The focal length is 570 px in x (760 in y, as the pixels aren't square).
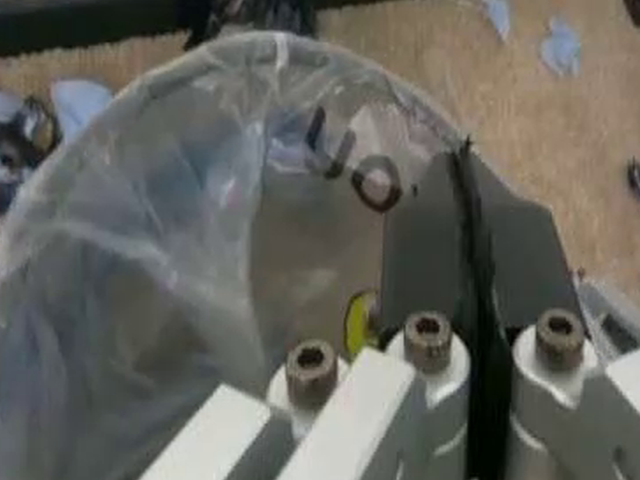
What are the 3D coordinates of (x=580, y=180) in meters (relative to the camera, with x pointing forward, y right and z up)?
(0.684, 0.331, 0.055)

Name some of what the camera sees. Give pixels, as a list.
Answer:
- bag [201,270]

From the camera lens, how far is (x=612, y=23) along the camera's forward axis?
0.778 meters

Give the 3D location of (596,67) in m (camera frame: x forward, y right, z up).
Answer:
(0.746, 0.389, 0.181)

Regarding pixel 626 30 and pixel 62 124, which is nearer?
pixel 62 124

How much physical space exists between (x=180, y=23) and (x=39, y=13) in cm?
11.6

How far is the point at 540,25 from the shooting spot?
739 mm

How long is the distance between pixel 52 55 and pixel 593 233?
23.41 inches

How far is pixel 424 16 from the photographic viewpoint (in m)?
0.676

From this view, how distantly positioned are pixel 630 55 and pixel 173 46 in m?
0.629

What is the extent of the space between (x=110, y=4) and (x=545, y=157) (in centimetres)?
49.5

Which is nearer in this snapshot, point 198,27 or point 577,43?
point 198,27

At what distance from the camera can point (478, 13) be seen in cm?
71.0

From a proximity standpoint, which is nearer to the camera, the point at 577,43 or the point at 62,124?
the point at 62,124

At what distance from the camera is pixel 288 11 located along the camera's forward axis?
1.916ft

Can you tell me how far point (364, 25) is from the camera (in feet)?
2.103

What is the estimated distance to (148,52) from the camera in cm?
55.6

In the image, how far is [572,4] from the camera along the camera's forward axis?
0.767 m
